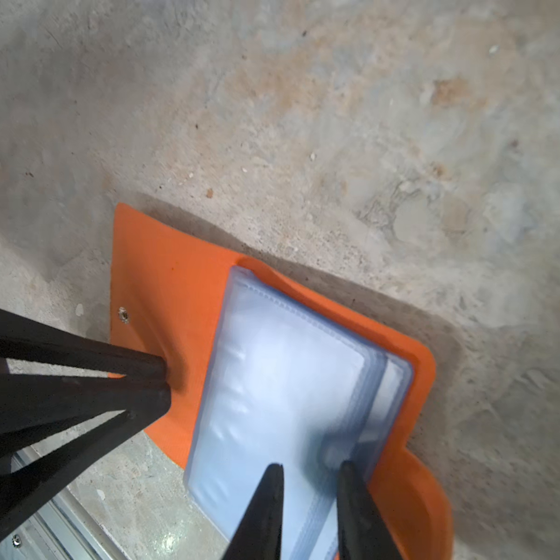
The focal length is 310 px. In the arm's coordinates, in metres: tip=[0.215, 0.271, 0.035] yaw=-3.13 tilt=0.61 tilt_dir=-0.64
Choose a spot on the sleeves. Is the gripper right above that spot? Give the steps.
Sleeves: at (276, 387)
Where the gripper would land: (315, 464)
Offset right in the picture ≈ -0.016 m
Offset up in the picture ≈ 0.021 m
Picture right, in the arm's axes = (cos(yaw), sin(yaw)) = (cos(-3.13), sin(-3.13)) = (-1.000, -0.012)
Picture up, in the arm's axes = (-sin(yaw), cos(yaw)) = (0.012, -1.000)
Move = offset right × picture right + offset up × picture up = -0.016 × (-1.000, -0.012) + 0.021 × (0.012, -1.000) = (0.016, -0.021) m
New position = tip + move = (0.215, 0.271) + (0.016, -0.021) = (0.231, 0.250) m
Distance to move = √(0.016² + (-0.021)²) = 0.026 m
Lined up (within 0.02 m)? 0.026 ≥ 0.02, so no
